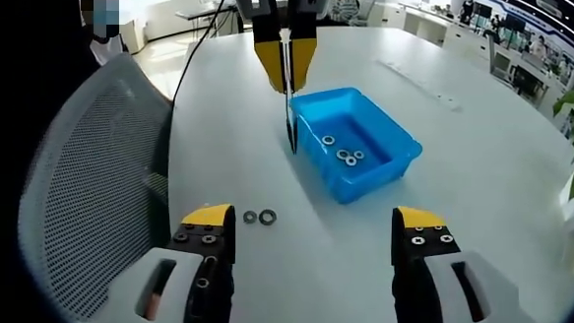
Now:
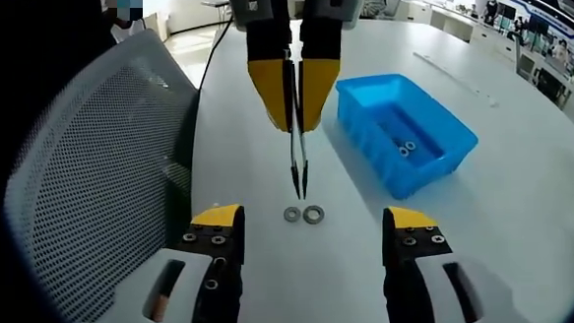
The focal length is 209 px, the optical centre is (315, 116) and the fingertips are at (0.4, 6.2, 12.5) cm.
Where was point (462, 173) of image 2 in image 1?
[410, 179]
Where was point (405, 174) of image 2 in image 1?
[346, 183]
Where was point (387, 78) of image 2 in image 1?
[340, 92]
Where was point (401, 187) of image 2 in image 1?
[343, 194]
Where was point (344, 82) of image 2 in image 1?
[296, 98]
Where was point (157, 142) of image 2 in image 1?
[139, 154]
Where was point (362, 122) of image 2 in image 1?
[312, 135]
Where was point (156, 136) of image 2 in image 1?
[138, 148]
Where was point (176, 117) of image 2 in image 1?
[154, 132]
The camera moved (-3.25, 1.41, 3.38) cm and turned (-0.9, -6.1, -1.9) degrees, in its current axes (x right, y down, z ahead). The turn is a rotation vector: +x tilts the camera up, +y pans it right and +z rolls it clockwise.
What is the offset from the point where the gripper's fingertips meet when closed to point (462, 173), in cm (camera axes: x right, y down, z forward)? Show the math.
Match in image 1: (410, 179)
Lens distortion: too large to triangulate
Estimated depth ≈ 21.3 cm
Right of the camera ≈ 19.0 cm
Down from the camera ≈ 7.4 cm
Offset = (right, down, depth) - fingertips = (19.0, 7.4, 21.3) - (0.4, 6.2, 12.5) = (18.6, 1.2, 8.8) cm
Between the fingers? no
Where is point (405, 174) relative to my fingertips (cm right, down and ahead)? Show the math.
Match in image 1: (346, 183)
Lens distortion: too large to triangulate
Estimated depth ≈ 16.8 cm
Right of the camera ≈ 8.0 cm
Down from the camera ≈ 5.2 cm
Offset = (right, down, depth) - fingertips = (8.0, 5.2, 16.8) - (0.4, 6.2, 12.5) = (7.6, -1.0, 4.3) cm
Between the fingers? no
